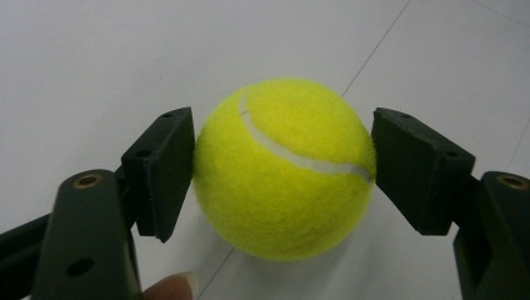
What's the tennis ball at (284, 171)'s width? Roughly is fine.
Roughly 0.05m.
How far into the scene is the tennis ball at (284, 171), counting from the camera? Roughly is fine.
The camera is 0.06m from the tennis ball at (284, 171).
